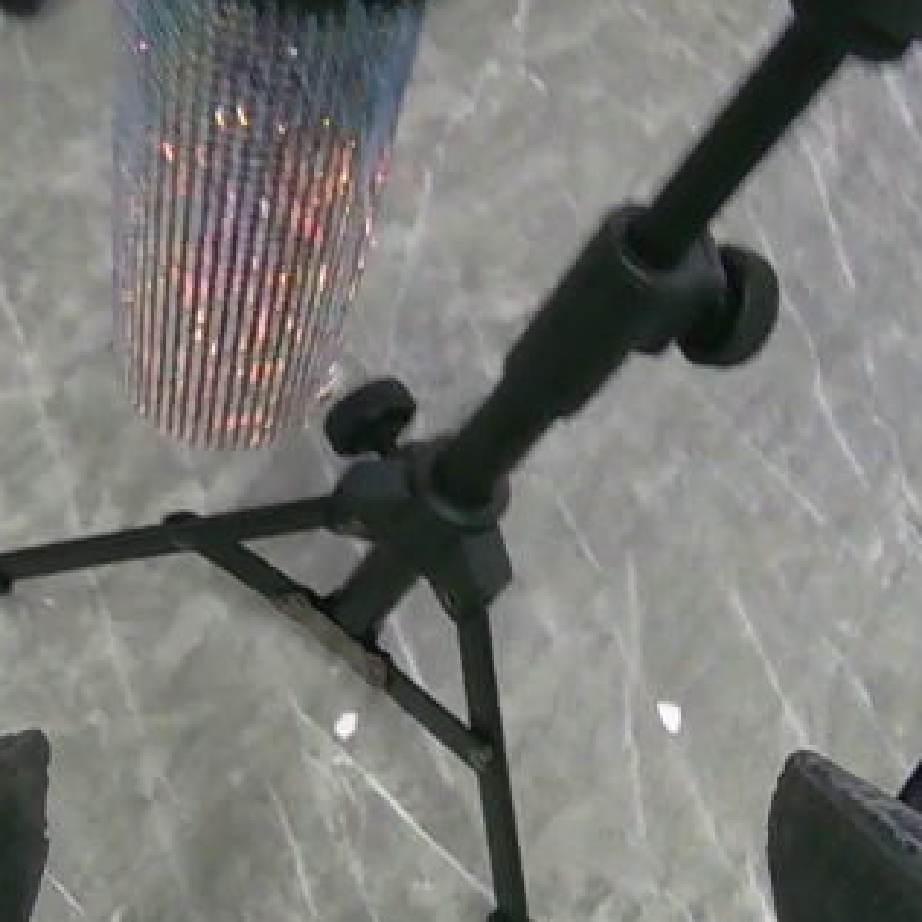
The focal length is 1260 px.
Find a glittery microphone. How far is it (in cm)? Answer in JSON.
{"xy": [257, 82], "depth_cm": 16.1}
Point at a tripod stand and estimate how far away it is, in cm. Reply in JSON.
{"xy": [661, 292], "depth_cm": 21.0}
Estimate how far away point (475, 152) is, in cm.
45.8
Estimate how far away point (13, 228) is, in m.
0.35
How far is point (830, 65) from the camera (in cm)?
17.2
